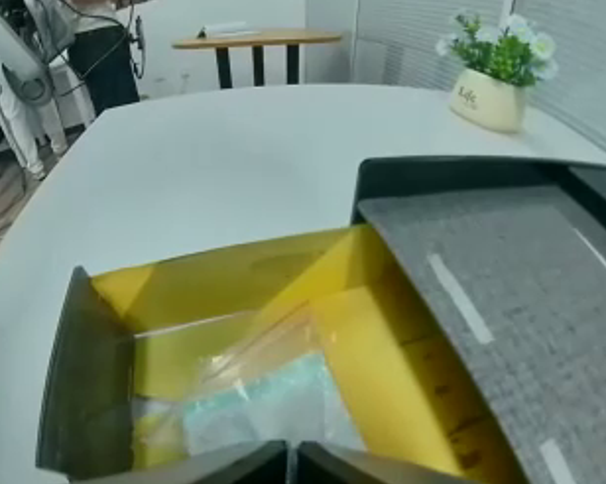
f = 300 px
Could you estimate how far the spot at (518, 152) is from the camera? Tell me briefly. Answer: Roughly 37.6 cm.
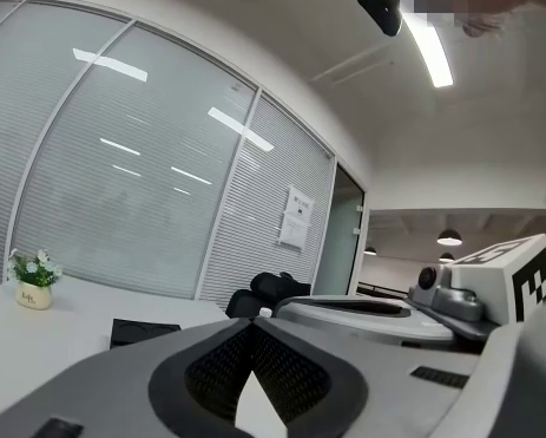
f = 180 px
Could you estimate how far the black box located at (144, 332) is from the camera? Tell me briefly. Answer: Roughly 35.3 cm.
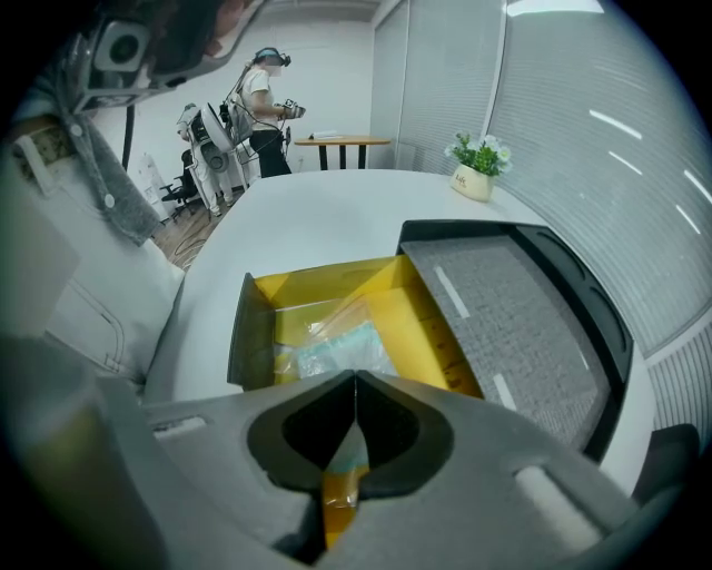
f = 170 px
Could you estimate how far the spot at (405, 145) is from the camera? Tell me briefly. Answer: Roughly 129.1 cm.
